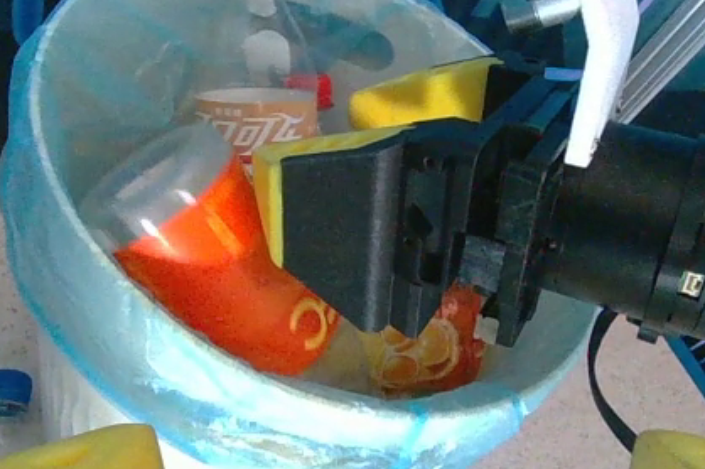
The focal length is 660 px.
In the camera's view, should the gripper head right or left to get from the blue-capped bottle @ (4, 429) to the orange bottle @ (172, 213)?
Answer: Right
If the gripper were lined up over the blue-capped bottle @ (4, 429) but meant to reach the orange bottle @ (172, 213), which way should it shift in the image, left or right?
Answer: Right
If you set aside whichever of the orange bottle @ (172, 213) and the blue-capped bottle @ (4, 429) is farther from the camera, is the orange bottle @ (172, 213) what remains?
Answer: Yes
